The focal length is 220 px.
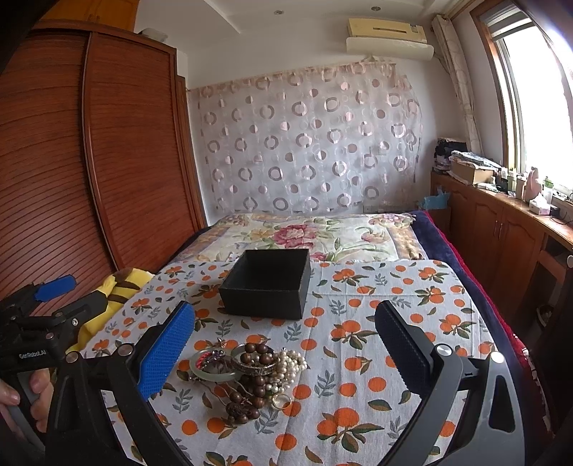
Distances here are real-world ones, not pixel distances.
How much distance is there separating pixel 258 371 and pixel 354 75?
231.3 centimetres

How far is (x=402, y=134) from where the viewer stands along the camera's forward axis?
1.722 metres

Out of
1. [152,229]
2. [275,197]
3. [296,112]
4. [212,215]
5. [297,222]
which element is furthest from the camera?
[212,215]

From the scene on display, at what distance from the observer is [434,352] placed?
0.199 feet

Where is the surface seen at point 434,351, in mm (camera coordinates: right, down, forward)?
(55, 41, 61)

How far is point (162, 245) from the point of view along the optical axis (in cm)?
113.2

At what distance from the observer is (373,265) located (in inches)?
16.59

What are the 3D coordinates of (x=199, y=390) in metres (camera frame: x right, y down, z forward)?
(-0.108, 0.186, 0.216)

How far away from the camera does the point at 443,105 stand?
1487mm

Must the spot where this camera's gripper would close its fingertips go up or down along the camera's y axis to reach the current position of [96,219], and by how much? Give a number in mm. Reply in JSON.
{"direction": "up", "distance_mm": 134}

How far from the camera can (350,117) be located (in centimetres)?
178.9

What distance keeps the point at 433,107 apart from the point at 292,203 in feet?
6.086

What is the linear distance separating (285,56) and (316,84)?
0.471 m

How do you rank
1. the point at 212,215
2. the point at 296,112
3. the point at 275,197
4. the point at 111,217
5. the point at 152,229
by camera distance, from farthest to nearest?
1. the point at 212,215
2. the point at 275,197
3. the point at 296,112
4. the point at 152,229
5. the point at 111,217

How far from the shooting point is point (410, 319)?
27.7 cm

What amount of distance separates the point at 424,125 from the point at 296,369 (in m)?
2.353

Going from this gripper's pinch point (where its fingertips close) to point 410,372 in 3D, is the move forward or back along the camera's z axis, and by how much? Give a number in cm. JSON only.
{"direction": "back", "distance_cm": 6.5}

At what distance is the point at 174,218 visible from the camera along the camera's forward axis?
49.11 inches

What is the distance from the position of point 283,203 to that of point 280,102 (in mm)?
1051

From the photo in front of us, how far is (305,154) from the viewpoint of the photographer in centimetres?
203.7

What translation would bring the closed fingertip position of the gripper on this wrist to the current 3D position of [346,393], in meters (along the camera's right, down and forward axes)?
(0.068, 0.133, 0.070)

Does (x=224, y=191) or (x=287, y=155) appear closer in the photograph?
(x=287, y=155)

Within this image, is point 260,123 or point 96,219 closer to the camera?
point 96,219

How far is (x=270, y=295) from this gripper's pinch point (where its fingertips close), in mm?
184

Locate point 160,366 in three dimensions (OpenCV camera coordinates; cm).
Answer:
(-5.0, 5.0, 6.8)

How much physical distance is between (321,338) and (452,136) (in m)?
2.444

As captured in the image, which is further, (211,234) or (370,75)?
(370,75)
